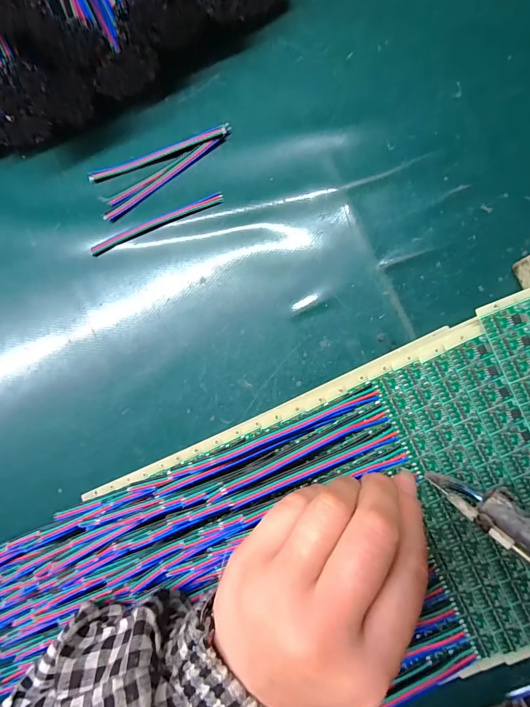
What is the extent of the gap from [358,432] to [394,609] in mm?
83

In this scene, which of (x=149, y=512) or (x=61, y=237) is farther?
(x=61, y=237)

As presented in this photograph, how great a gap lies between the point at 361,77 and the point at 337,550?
28.6 cm

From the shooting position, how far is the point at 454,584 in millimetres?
195

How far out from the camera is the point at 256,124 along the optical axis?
0.826ft

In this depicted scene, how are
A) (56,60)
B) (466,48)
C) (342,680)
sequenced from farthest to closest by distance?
(466,48)
(56,60)
(342,680)

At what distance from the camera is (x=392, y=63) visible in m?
0.25

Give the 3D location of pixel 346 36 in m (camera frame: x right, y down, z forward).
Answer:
(0.056, -0.216, 0.251)

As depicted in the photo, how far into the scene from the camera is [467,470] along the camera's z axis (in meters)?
0.19

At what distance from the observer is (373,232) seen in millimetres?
243

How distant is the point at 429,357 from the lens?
0.20 meters

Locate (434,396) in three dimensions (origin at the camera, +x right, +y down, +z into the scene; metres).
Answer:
(0.090, 0.023, 0.195)

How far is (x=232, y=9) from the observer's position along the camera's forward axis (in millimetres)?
234

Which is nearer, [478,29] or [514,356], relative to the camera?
[514,356]

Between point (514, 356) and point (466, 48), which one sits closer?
point (514, 356)

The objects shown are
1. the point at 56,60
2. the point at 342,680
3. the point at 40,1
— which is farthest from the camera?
the point at 56,60

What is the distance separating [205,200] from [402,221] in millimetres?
132

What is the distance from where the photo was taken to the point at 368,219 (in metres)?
0.24

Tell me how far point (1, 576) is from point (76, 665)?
99 mm

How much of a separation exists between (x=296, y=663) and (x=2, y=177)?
0.34m

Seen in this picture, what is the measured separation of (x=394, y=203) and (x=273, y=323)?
4.42 inches

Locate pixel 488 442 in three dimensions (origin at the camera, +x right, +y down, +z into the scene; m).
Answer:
(0.115, 0.046, 0.189)

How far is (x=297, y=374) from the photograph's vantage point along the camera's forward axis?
0.792 ft
